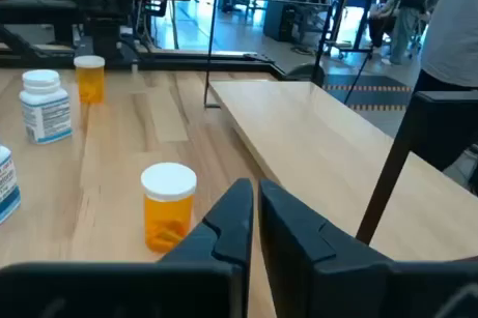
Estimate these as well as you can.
Input: how big is the white-capped white bottle at (45, 96) lengthwise
Output: 3 inches
